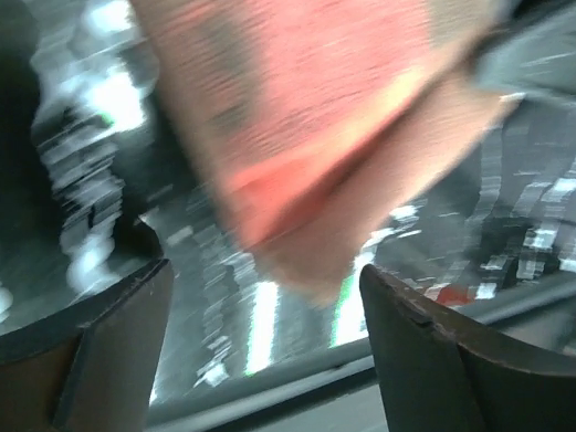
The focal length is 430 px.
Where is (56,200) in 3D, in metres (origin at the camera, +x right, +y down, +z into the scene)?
(-0.071, -0.005, 0.128)

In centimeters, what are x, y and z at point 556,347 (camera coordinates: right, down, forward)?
(24.8, 12.1, 40.3)

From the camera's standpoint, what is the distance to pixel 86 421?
0.080 meters

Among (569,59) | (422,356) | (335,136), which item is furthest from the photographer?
(569,59)

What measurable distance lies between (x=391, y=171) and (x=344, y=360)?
13.3 cm

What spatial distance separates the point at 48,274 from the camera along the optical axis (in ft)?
0.449

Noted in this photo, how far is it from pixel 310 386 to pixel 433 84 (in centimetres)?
17.2

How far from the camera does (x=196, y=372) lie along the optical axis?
19.1cm

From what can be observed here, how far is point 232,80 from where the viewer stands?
0.385ft

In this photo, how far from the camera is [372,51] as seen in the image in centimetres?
13.3

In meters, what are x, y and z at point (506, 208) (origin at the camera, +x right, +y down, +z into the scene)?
(0.129, -0.005, 0.258)

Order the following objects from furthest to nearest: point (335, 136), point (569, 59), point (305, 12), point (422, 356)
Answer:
point (569, 59) → point (335, 136) → point (305, 12) → point (422, 356)

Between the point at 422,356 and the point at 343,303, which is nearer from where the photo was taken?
the point at 422,356

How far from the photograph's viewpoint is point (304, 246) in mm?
163

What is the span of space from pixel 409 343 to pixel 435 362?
15mm

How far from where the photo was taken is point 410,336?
96 mm

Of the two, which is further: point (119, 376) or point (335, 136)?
point (335, 136)

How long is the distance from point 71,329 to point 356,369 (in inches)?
8.20

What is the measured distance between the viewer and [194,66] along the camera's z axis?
0.372 feet

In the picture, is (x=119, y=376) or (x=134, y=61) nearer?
(x=119, y=376)

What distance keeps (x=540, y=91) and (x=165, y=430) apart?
0.216 meters

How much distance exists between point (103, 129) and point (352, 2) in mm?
81

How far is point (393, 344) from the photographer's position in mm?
110
